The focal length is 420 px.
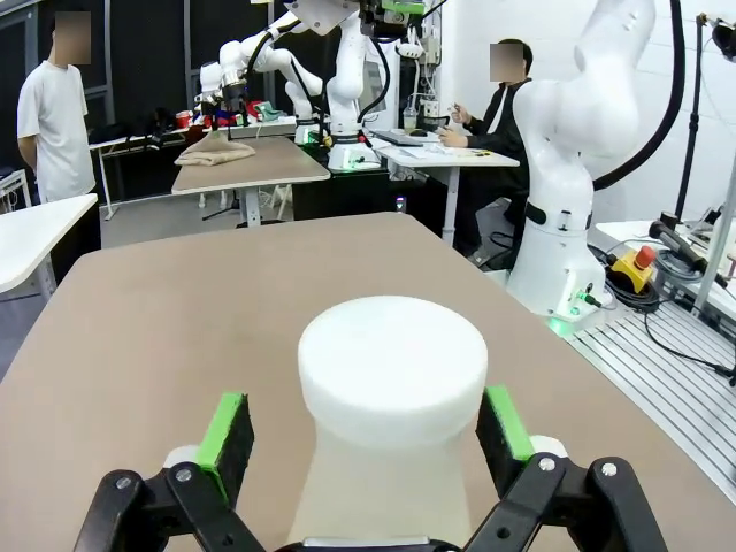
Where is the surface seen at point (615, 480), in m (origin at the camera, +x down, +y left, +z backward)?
(0.054, -0.068, -0.090)

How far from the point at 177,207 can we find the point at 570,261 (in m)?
3.89

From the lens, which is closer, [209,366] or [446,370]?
[446,370]

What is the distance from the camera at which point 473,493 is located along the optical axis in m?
0.24

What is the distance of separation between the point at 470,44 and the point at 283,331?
4203 mm

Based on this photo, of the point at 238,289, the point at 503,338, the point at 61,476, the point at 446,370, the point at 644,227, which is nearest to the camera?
the point at 446,370

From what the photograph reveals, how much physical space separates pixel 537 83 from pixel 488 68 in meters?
3.47

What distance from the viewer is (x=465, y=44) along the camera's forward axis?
145.88 inches

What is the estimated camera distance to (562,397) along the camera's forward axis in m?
0.32

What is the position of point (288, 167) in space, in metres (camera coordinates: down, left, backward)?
(-0.484, 0.322, -1.657)

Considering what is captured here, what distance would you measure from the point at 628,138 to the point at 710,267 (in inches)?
16.07

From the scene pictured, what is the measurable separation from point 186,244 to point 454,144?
1.74 m

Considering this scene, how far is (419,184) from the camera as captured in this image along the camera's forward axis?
100.03 inches

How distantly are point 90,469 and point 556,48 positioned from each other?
3504 millimetres

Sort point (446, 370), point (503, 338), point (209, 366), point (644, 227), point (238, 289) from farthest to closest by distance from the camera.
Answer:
point (644, 227), point (238, 289), point (503, 338), point (209, 366), point (446, 370)

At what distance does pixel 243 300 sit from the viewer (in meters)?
0.47

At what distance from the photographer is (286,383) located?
1.129ft

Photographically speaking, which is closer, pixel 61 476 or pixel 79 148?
pixel 61 476

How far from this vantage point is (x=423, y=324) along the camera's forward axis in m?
0.12

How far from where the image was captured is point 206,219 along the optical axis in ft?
11.25

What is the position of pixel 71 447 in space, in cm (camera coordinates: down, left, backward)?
(13.1, 23.5, -25.5)

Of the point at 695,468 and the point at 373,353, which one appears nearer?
the point at 373,353

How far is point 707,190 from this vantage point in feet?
5.84
